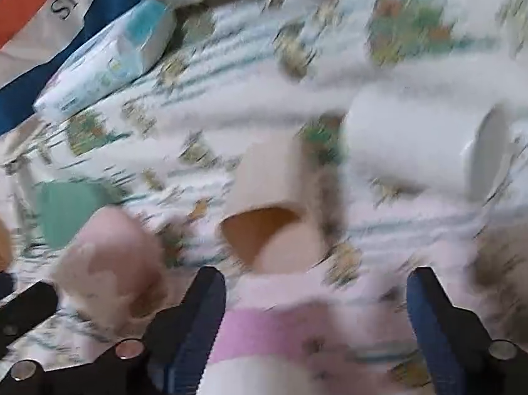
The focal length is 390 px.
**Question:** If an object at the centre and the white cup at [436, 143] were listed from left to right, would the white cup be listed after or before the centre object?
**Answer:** After.

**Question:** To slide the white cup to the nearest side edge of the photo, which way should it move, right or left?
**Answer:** Right.

